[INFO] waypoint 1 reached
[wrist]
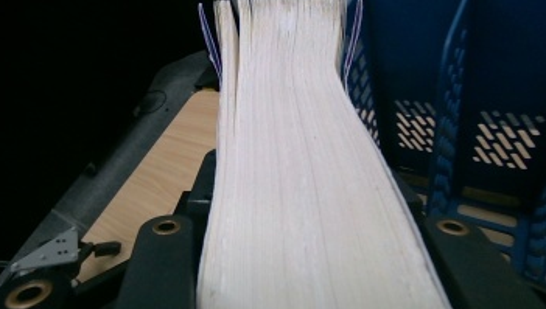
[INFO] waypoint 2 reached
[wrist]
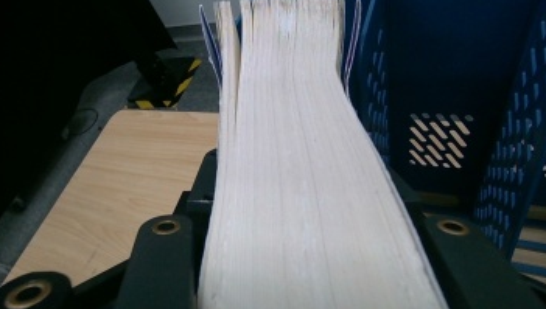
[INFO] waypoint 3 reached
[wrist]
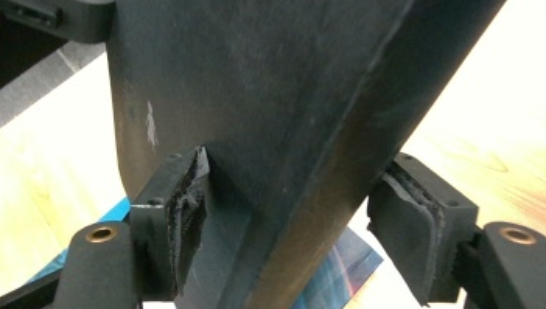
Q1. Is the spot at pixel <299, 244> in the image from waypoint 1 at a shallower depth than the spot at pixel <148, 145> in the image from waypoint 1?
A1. yes

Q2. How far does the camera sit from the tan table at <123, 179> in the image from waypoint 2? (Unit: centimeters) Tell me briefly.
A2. Roughly 56 centimetres from the viewpoint.

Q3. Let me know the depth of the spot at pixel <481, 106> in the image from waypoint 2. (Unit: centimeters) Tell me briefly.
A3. 27 centimetres, roughly.

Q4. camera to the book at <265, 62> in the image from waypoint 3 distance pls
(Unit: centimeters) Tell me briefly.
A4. 7 centimetres from the camera.

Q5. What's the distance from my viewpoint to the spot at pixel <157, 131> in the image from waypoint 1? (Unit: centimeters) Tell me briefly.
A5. Looks like 175 centimetres.

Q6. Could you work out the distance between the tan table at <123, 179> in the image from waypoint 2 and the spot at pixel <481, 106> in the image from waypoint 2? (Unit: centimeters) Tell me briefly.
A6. Estimated: 52 centimetres.

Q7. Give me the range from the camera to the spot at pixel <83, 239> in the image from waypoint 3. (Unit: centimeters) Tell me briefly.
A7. About 6 centimetres from the camera.

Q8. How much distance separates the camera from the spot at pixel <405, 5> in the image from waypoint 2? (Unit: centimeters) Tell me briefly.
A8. Roughly 22 centimetres.

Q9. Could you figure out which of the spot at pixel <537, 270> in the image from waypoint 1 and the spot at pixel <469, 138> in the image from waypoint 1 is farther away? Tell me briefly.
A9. The spot at pixel <469, 138> in the image from waypoint 1.

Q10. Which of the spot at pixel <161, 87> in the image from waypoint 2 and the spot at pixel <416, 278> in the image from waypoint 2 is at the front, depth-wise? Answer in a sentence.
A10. The closer one is the spot at pixel <416, 278> in the image from waypoint 2.

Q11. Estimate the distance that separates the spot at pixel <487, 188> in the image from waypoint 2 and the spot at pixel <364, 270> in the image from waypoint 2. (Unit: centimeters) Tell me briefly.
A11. Approximately 28 centimetres.

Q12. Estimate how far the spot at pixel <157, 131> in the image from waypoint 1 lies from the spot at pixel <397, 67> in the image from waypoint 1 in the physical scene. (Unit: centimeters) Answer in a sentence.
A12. That's roughly 159 centimetres.

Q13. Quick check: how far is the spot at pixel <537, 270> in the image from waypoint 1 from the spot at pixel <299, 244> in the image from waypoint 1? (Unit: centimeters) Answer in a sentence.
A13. The distance is about 31 centimetres.

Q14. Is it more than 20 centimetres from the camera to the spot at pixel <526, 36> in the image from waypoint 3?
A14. yes

